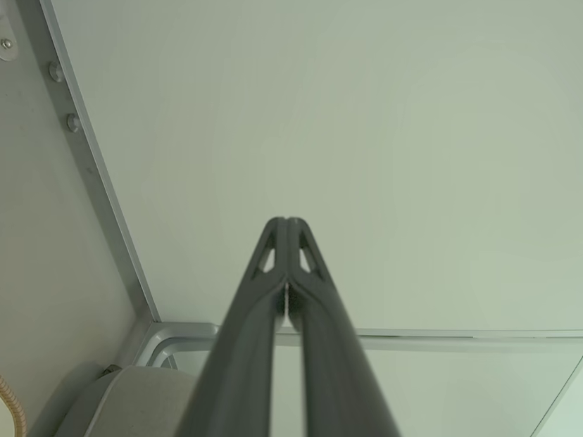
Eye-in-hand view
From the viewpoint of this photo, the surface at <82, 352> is 0.720 m away.
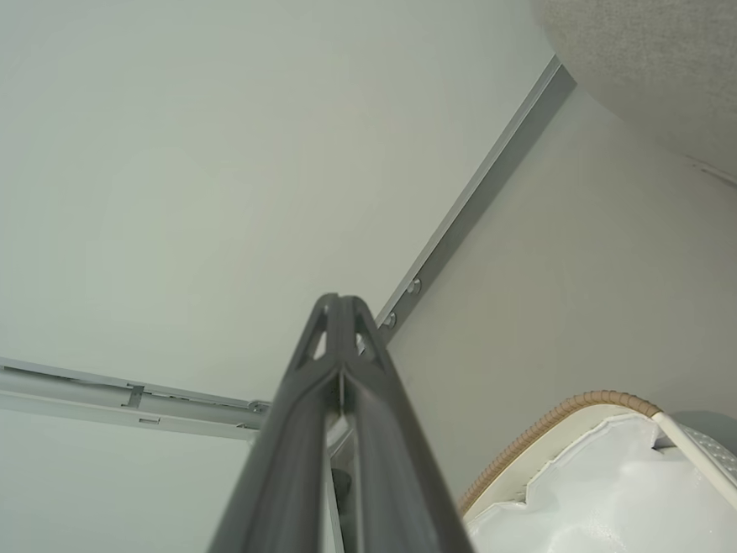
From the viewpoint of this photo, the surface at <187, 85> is 0.520 m away.
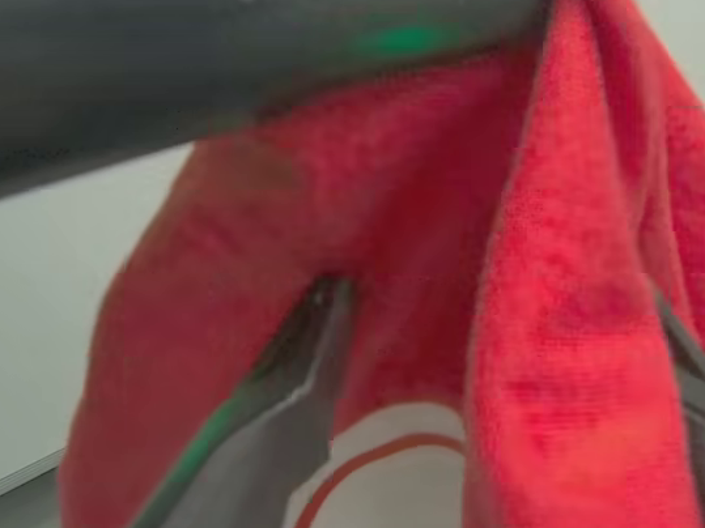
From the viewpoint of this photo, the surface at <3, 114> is 0.061 m away.
